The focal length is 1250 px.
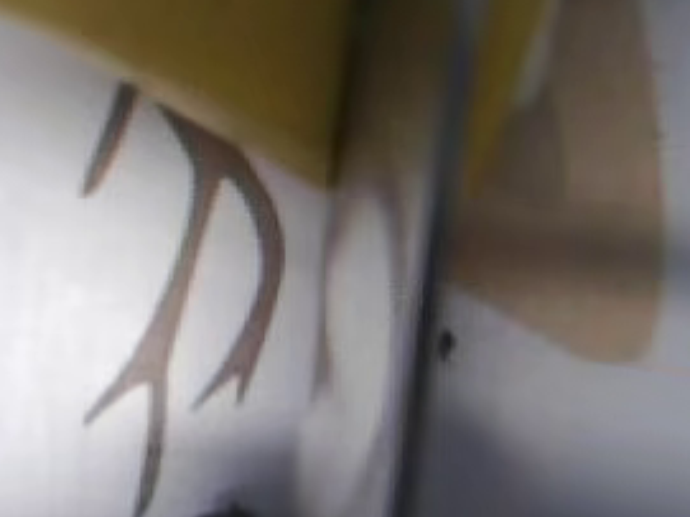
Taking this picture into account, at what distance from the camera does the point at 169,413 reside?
0.125 m

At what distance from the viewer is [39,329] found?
0.124 metres

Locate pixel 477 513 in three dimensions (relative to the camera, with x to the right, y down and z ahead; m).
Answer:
(0.013, 0.026, 0.127)

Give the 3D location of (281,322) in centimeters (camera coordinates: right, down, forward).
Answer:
(-0.6, 0.6, 12.5)

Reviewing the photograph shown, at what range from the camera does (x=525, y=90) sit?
125 mm

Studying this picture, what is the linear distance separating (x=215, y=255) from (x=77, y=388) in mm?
19

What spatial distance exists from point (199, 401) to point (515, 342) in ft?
0.106

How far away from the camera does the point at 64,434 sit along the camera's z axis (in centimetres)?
12.5

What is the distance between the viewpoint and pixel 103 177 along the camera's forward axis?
12.4cm

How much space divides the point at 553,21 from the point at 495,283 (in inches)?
1.04

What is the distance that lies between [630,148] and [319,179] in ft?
0.102

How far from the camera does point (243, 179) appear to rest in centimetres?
12.4

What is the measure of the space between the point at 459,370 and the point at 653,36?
0.038 m

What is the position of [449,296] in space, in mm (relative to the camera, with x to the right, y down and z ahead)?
(10, 4, 126)

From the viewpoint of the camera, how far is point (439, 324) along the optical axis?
0.412 feet

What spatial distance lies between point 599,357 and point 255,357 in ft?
0.112

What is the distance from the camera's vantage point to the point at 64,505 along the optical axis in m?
0.125

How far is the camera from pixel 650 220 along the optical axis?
126 mm
